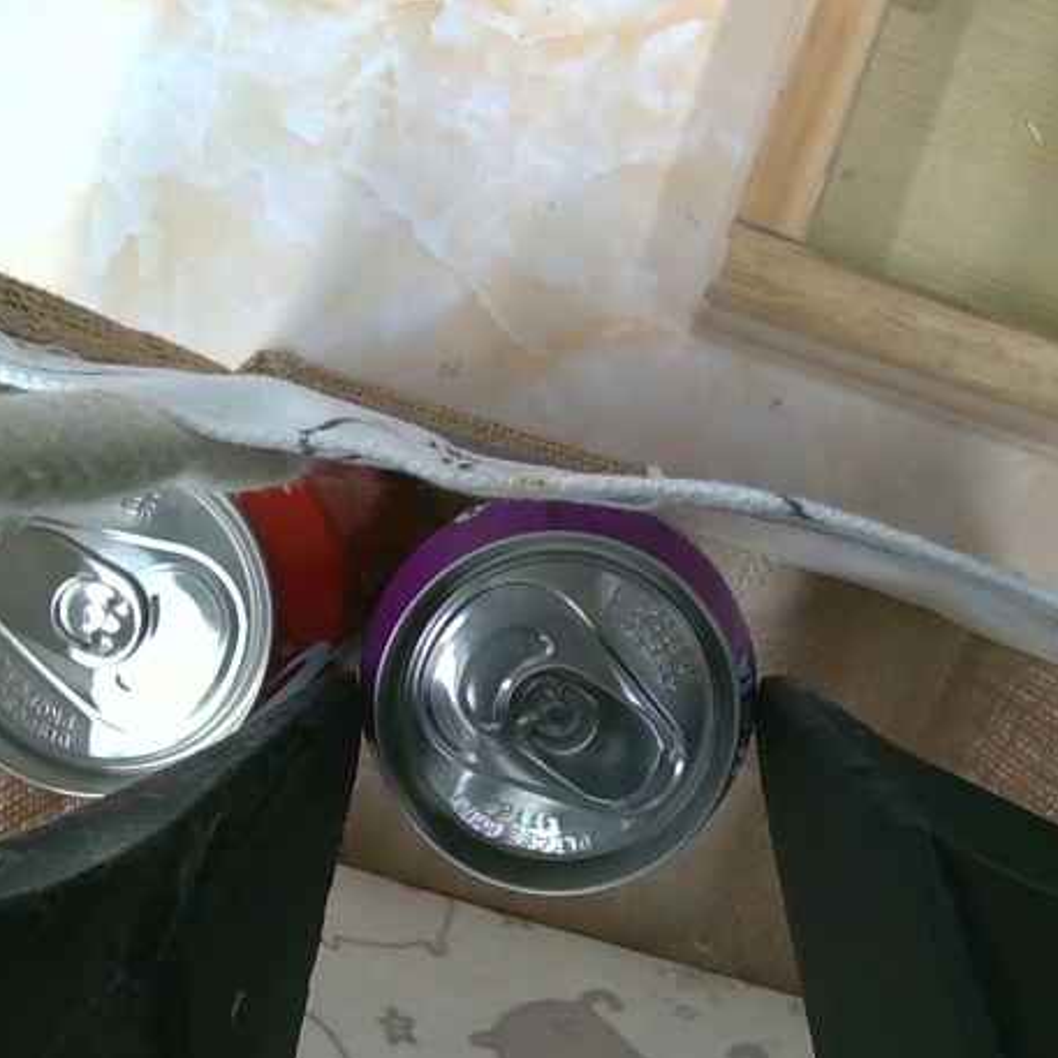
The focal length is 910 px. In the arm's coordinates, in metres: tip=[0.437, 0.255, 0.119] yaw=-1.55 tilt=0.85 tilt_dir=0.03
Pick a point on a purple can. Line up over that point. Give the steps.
Purple can: pixel (556, 704)
Going straight down, the gripper lands at: (560, 683)
Gap right in the image ≈ 0.000 m
Gap up in the image ≈ 0.000 m
Image right, in the arm's axes = (cos(yaw), sin(yaw)) = (cos(-1.55), sin(-1.55)) = (0.021, -1.000)
Image up, in the arm's axes = (-sin(yaw), cos(yaw)) = (1.000, 0.021)
Move = gap right × image right + gap up × image up = 0.000 × (0.021, -1.000) + 0.000 × (1.000, 0.021) = (0.000, 0.000) m
Goal = tip + move = (0.437, 0.255) + (0.000, 0.000) = (0.437, 0.255) m
Length of the move = √(0.000² + 0.000²) = 0.000 m
Lined up before moving (within 0.02 m)? 0.000 < 0.02, so yes
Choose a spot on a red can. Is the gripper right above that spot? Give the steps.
Red can: pixel (93, 619)
Going straight down, the gripper lands at: (560, 683)
Gap right in the image ≈ -0.068 m
Gap up in the image ≈ 0.011 m
Image right, in the arm's axes = (cos(yaw), sin(yaw)) = (cos(-1.55), sin(-1.55)) = (0.021, -1.000)
Image up, in the arm's axes = (-sin(yaw), cos(yaw)) = (1.000, 0.021)
Move = gap right × image right + gap up × image up = -0.068 × (0.021, -1.000) + 0.011 × (1.000, 0.021) = (0.010, 0.068) m
Goal = tip + move = (0.437, 0.255) + (0.010, 0.068) = (0.447, 0.323) m
Length of the move = √(0.010² + 0.068²) = 0.069 m
Lined up (within 0.02 m)? 0.069 ≥ 0.02, so no
